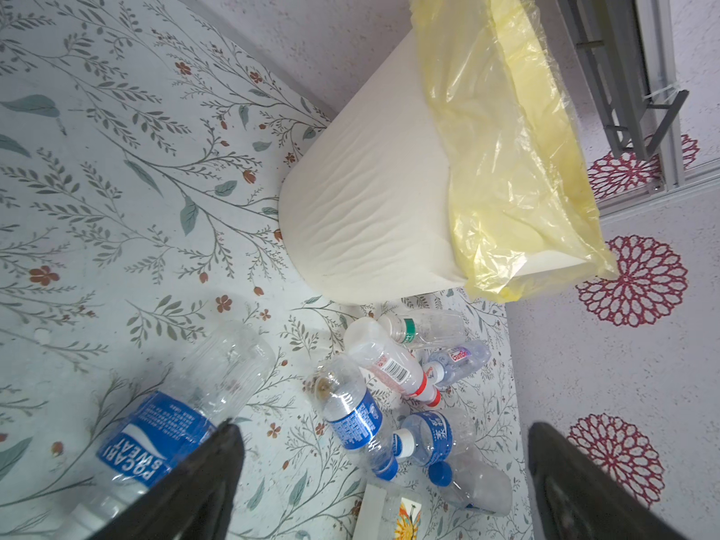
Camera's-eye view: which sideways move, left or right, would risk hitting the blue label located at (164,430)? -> Left.
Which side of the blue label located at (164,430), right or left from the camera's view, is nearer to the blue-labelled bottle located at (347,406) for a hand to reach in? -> Right.
